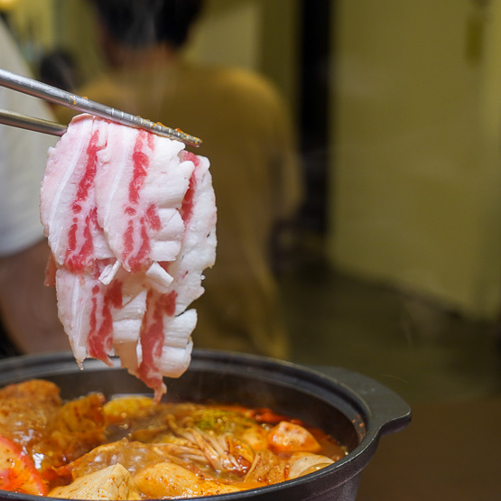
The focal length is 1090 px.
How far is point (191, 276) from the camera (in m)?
0.48
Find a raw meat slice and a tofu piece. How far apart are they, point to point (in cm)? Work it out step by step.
Raw meat slice: pixel (127, 245), depth ≈ 46.3 cm
Tofu piece: pixel (100, 487), depth ≈ 42.1 cm
Offset in the image plane ≈ 9.5 cm
Depth offset = 46.3 - 42.1 = 4.2 cm
Straight-line distance = √(offset in the image plane² + depth offset²) = √(9.5² + 4.2²) = 10.4 cm
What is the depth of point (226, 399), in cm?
54.3
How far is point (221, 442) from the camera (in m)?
0.49
